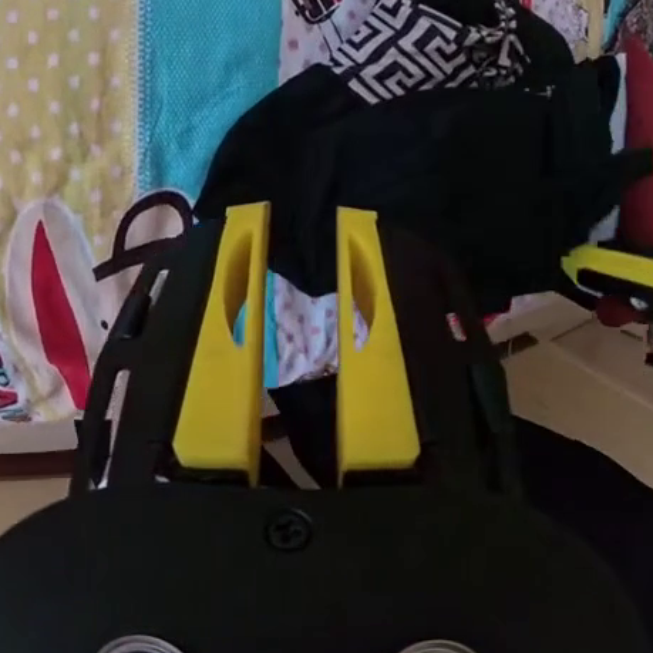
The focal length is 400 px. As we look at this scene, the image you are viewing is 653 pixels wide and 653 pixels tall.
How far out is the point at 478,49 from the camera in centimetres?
24.4

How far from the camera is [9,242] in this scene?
0.21 meters

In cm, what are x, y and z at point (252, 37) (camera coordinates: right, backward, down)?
(-5.2, -22.9, -20.1)

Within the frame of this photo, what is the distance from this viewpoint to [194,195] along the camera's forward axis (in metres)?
0.26

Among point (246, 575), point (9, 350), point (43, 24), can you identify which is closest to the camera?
point (246, 575)

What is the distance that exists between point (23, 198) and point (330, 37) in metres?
0.26

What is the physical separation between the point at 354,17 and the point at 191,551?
34.8cm

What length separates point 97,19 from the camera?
17.4cm

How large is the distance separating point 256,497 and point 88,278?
0.25m

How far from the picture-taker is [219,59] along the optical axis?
0.23 m

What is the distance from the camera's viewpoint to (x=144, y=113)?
0.720 feet

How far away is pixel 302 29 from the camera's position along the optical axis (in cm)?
24.3

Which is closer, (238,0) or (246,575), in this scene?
(246,575)

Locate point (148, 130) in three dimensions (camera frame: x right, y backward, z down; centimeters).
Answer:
(-11.9, -22.6, -12.5)

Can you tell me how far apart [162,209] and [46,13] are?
0.16 m

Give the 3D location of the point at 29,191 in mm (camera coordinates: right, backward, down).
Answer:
(-193, -205, -76)

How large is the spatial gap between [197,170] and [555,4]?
0.48 m

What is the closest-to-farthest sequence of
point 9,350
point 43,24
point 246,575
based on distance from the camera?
point 246,575
point 43,24
point 9,350

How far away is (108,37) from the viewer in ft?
0.60

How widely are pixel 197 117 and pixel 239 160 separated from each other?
0.04 m

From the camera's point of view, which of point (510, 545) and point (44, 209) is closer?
point (510, 545)

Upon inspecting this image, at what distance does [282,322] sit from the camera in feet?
1.13

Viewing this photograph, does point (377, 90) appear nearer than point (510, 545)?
No
